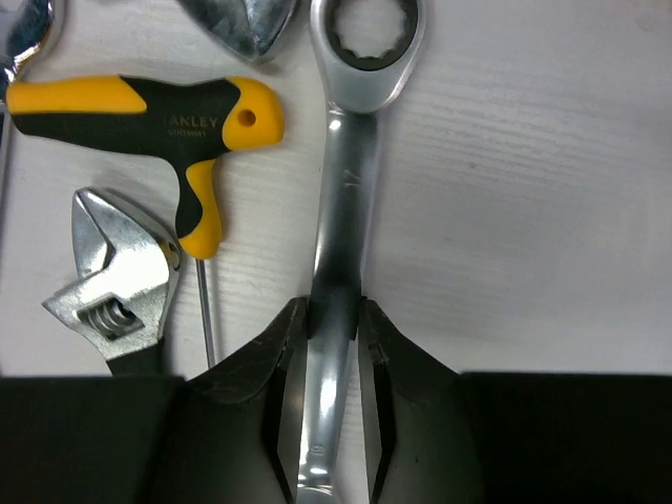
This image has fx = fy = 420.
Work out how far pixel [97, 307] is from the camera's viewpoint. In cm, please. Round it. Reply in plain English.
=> From the viewpoint of this photo, pixel [97, 307] is 14 centimeters away.
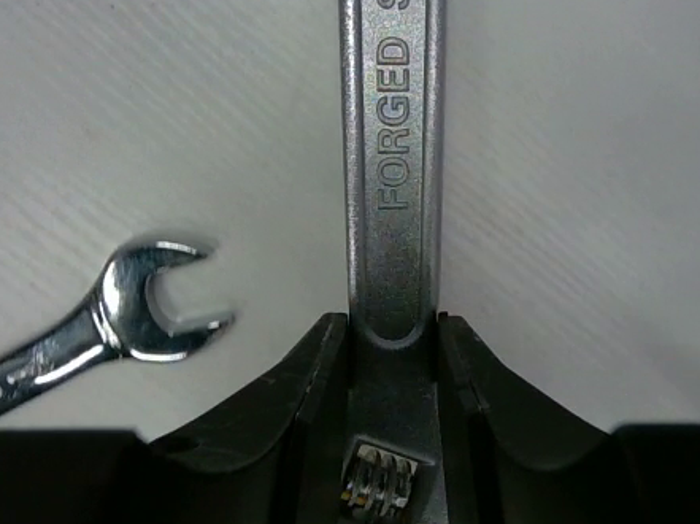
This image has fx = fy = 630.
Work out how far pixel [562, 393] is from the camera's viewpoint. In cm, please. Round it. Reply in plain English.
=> From the viewpoint of this photo, pixel [562, 393] is 18 centimeters away.
